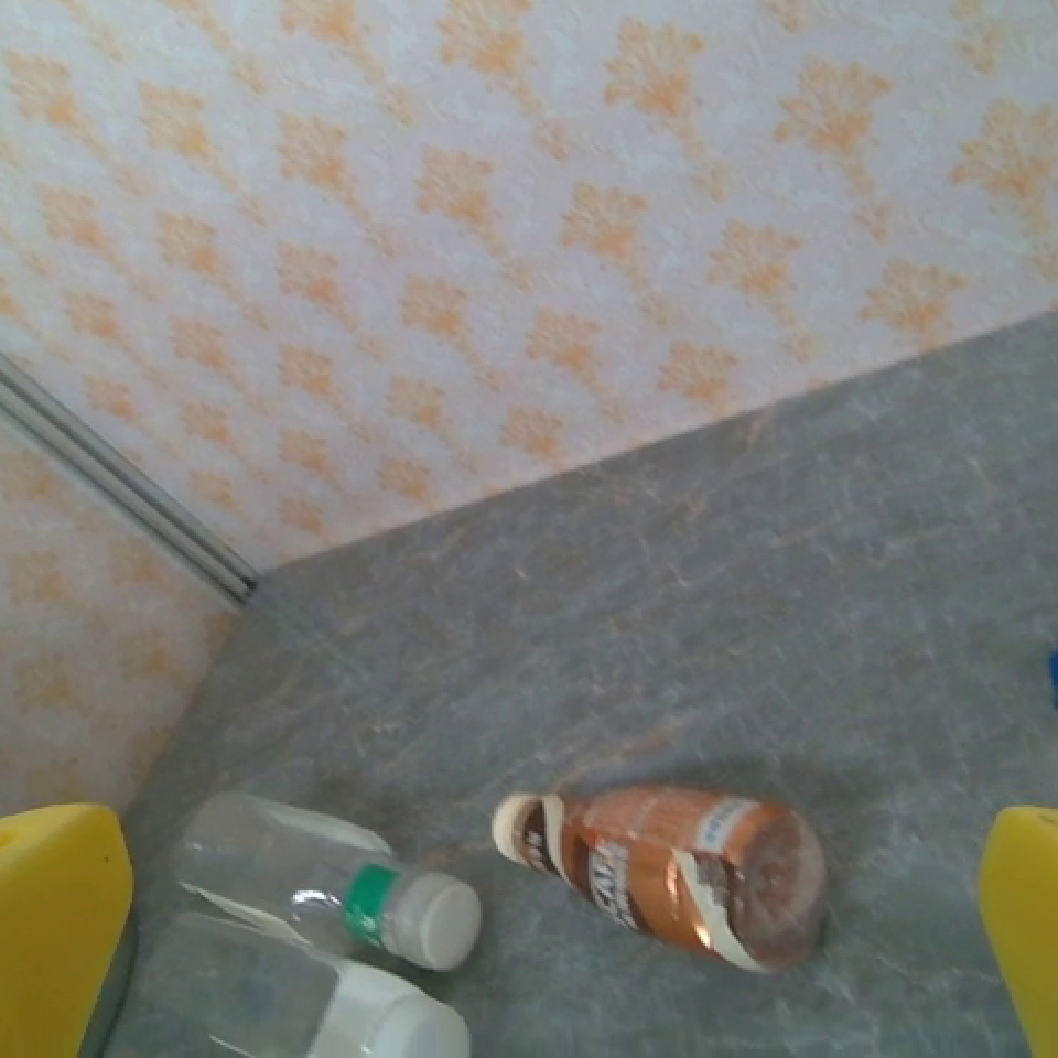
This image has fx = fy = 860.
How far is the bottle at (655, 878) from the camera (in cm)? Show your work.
Actual span ≈ 5.5 cm
Edge pixels: (638, 930), (685, 790)
Span in pixels = √((685 - 638)² + (930 - 790)²) = 148 px
Depth = focal length × actual span / span in pixels = 860 × 5.5 / 148 = 32.0 cm
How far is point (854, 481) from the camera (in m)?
0.483
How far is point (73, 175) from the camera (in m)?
0.600
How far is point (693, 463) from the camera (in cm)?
58.1
